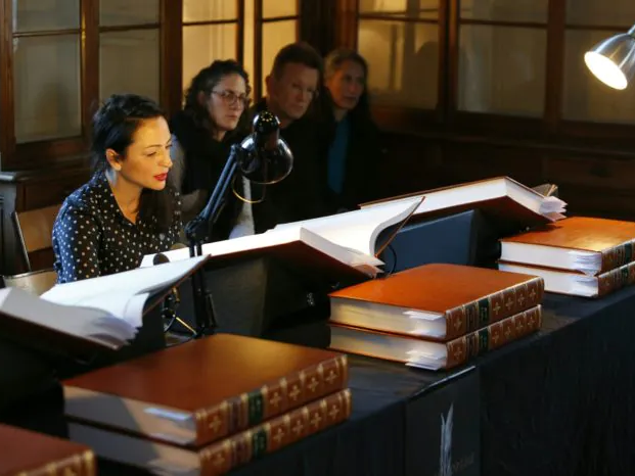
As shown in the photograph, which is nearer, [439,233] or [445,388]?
[445,388]

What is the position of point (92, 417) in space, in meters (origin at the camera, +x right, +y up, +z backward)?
(-0.29, -0.23, -2.59)

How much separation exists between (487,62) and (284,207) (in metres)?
1.88

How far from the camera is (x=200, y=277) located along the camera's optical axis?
3329mm

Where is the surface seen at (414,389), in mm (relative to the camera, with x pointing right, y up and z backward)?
(150, -234, -3147)

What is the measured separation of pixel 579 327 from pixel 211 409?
1581 mm

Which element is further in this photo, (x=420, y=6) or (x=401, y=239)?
(x=420, y=6)

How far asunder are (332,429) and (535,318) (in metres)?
0.99

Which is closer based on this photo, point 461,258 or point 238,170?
point 238,170

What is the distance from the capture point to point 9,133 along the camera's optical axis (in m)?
7.23

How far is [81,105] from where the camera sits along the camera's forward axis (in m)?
7.72

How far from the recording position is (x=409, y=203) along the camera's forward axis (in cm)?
390

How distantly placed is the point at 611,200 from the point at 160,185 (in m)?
4.33

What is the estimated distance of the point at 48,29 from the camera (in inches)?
293

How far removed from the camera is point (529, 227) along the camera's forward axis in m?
4.59

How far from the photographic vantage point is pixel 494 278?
146 inches

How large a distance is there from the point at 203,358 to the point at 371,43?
23.6 ft

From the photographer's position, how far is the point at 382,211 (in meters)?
3.85

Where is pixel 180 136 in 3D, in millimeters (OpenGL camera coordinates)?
(-436, 324, -6502)

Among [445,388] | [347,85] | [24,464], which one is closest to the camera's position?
[24,464]

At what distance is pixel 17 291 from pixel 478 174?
266 inches

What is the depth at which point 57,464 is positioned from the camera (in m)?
2.17

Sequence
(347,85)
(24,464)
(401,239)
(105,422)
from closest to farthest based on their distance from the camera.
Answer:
(24,464), (105,422), (401,239), (347,85)
